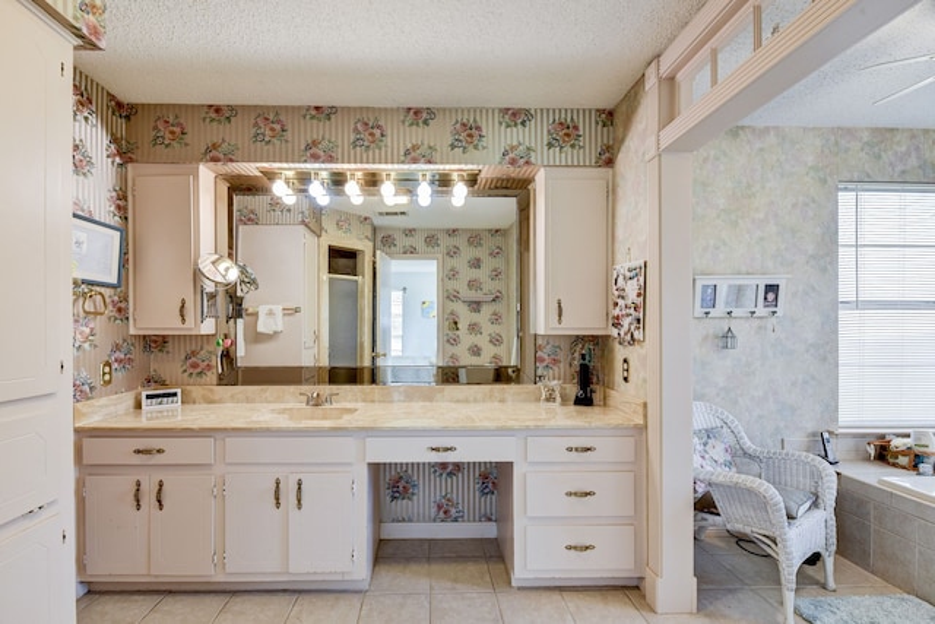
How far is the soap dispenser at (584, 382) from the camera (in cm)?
299.8
